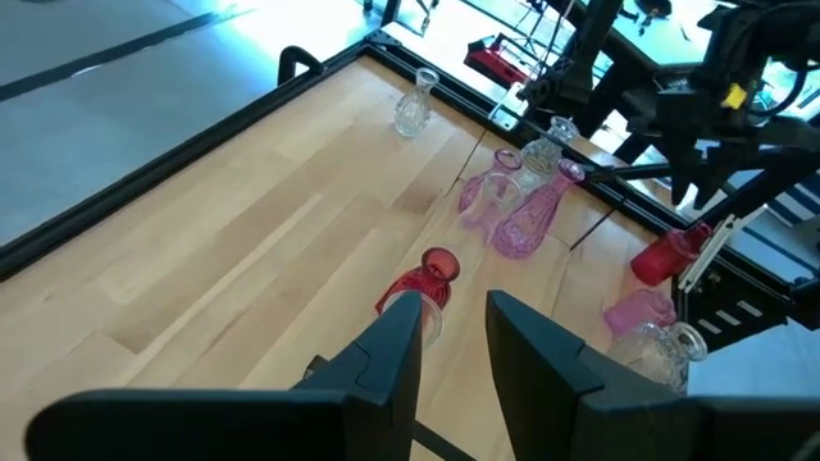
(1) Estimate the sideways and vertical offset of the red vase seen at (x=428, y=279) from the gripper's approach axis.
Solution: right 3mm; down 123mm
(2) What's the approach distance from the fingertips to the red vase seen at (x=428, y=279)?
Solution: 266mm
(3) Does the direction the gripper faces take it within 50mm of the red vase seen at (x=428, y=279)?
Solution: no
